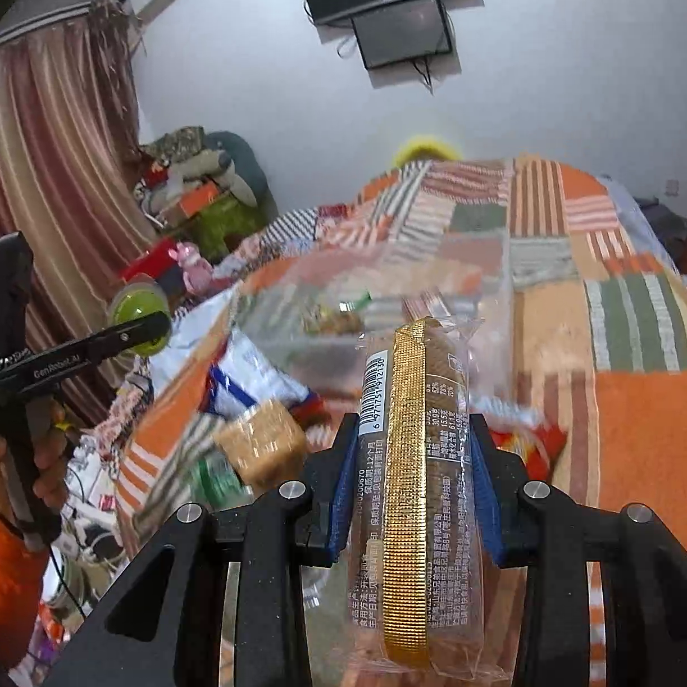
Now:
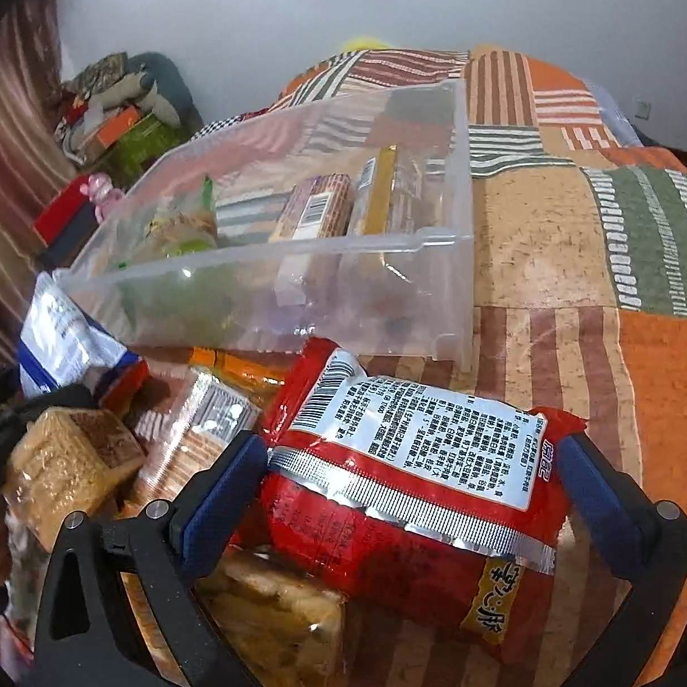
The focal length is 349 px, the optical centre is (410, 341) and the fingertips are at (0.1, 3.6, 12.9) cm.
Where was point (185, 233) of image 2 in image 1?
[345, 323]
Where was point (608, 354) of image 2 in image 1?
[587, 396]
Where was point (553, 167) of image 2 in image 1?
[565, 282]
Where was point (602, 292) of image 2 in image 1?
[586, 360]
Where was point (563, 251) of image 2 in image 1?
[565, 337]
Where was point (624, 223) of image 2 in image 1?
[604, 317]
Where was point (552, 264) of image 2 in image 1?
[557, 345]
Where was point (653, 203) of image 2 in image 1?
[627, 301]
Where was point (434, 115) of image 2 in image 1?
[489, 231]
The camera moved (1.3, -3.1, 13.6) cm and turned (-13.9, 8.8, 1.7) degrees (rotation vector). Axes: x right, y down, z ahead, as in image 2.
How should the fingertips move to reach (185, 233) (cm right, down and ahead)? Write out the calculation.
Same point in image 1: (345, 323)
Lens distortion: too large to triangulate
Depth ≈ 17.2 cm
Right of the camera ≈ -13.7 cm
Down from the camera ≈ -6.5 cm
Offset = (right, down, depth) − fingertips = (-13.7, -6.5, 17.2) − (0.1, 3.6, 12.9) = (-13.8, -10.1, 4.3) cm
Would the fingertips close on that exact spot? no
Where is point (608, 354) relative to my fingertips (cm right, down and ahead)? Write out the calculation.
Same point in image 1: (587, 396)
Lens distortion: too large to triangulate
Depth ≈ 13.9 cm
Right of the camera ≈ 9.0 cm
Down from the camera ≈ 0.6 cm
Offset = (right, down, depth) − fingertips = (9.0, 0.6, 13.9) − (0.1, 3.6, 12.9) = (8.9, -3.0, 1.0) cm
Would the fingertips close on that exact spot? no
